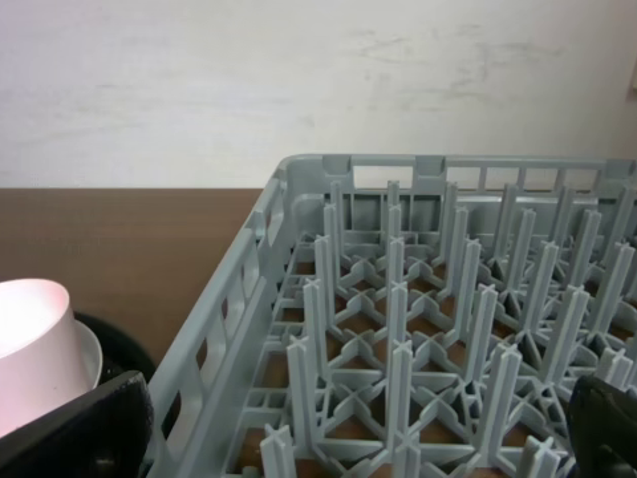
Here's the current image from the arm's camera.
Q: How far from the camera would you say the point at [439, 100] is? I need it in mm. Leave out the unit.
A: 552
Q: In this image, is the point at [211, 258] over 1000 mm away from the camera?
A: no
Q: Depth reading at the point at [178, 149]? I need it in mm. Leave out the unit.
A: 629
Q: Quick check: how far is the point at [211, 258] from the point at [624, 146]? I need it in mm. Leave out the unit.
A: 558
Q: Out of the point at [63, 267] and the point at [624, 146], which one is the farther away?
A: point at [624, 146]
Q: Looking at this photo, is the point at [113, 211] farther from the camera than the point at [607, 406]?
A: yes
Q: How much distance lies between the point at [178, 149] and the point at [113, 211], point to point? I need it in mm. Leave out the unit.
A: 122
